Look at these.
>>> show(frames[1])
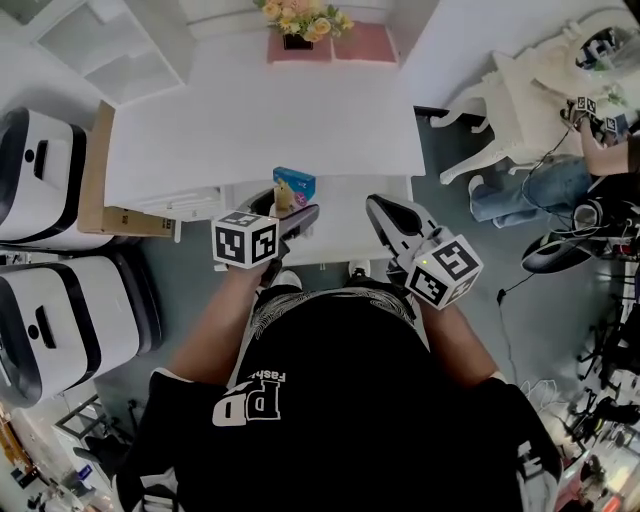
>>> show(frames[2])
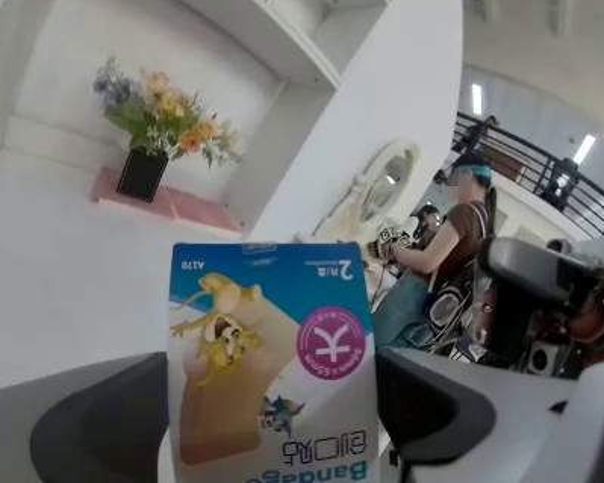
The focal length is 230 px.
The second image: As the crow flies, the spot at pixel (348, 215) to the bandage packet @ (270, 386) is 132.6 centimetres.
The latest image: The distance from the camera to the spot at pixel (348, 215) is 135.6 centimetres.
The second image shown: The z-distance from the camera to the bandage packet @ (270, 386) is 8.0 centimetres.
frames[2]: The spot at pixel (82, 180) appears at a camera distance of 38.9 centimetres.
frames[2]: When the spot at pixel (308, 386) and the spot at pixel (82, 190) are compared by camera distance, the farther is the spot at pixel (82, 190).
